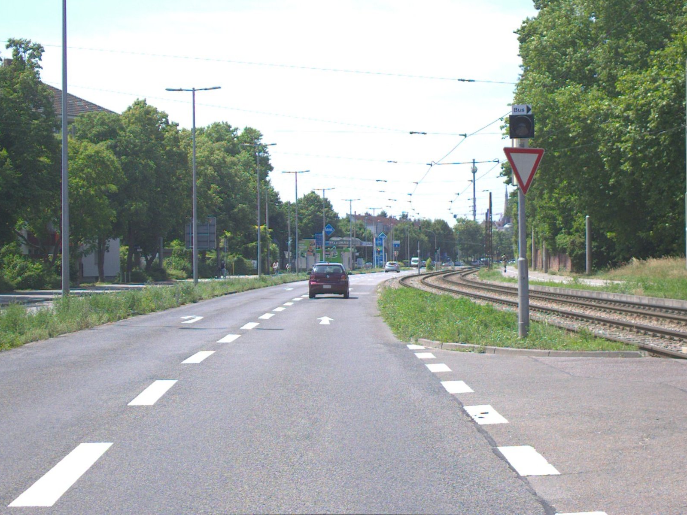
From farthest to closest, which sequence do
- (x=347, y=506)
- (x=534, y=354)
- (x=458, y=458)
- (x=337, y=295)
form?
(x=337, y=295) → (x=534, y=354) → (x=458, y=458) → (x=347, y=506)

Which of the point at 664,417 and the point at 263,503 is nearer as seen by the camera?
the point at 263,503

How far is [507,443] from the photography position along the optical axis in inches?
467

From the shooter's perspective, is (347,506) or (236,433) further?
(236,433)

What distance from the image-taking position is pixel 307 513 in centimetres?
864

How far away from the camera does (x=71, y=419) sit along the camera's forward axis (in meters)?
14.1

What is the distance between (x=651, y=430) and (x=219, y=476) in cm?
392

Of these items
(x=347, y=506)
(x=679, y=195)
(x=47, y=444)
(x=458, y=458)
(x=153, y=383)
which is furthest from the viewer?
(x=679, y=195)

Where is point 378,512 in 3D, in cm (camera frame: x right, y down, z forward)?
(21, 150, 871)

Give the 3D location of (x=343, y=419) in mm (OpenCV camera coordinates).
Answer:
(-3, 1510, 13791)

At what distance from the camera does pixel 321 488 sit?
962 cm

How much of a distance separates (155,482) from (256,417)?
4.28 meters

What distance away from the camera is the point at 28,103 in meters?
76.4

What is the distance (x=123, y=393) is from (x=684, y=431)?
7.40 metres

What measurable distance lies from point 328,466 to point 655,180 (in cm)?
7052

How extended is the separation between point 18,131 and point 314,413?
6756 cm

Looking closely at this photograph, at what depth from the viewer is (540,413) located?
547 inches

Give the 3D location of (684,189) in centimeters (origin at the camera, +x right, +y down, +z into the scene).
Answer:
(1801, -355, 7794)

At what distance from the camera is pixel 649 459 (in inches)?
412

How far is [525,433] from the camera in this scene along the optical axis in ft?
40.6

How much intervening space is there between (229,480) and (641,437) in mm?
3549

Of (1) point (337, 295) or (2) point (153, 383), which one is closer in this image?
(2) point (153, 383)

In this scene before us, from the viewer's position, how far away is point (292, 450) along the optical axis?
1150cm
